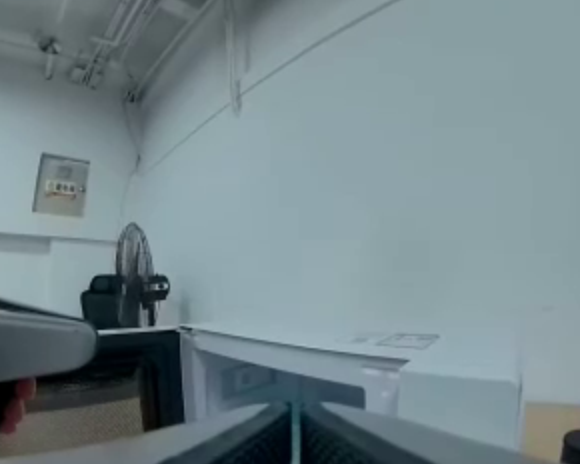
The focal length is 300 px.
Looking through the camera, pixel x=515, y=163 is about 69.0 cm away.
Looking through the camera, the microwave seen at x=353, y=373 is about 24.4 cm away.
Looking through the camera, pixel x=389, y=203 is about 95.0 cm away.
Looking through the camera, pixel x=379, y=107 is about 101.0 cm away.
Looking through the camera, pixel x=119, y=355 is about 35.6 cm away.
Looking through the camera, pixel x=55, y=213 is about 222.1 cm away.
